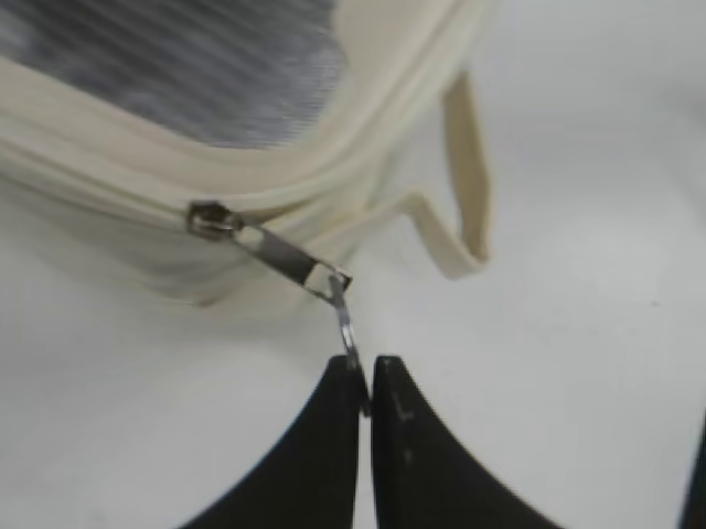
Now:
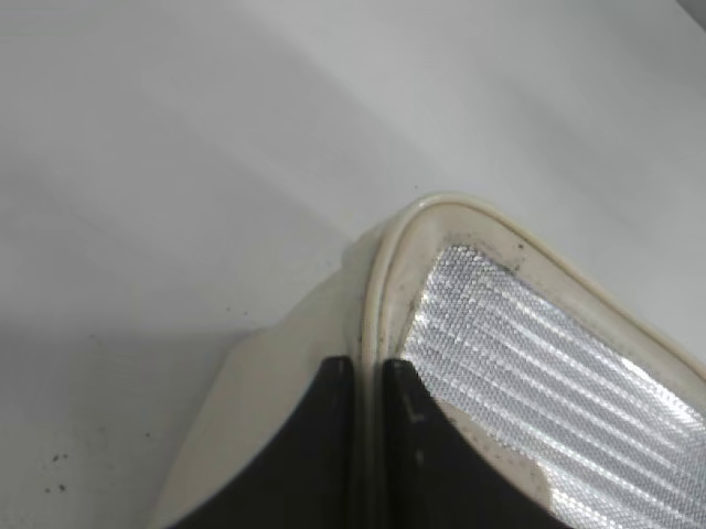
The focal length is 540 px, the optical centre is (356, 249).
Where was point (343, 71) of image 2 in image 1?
out of view
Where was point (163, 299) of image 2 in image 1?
out of view
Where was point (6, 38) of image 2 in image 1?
out of view
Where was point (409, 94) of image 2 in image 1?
out of view
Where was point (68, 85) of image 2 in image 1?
out of view
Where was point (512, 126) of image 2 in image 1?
out of view
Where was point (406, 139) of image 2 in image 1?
out of view
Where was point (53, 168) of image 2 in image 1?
out of view
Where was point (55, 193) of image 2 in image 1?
out of view
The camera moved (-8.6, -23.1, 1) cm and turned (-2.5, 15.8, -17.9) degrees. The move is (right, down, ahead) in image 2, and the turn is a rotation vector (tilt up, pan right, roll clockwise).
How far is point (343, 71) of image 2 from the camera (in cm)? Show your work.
Match in image 1: out of view, so can't triangulate
Estimated depth: about 23.5 cm
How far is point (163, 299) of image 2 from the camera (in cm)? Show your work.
Match in image 1: out of view, so can't triangulate
Estimated depth: about 18.9 cm
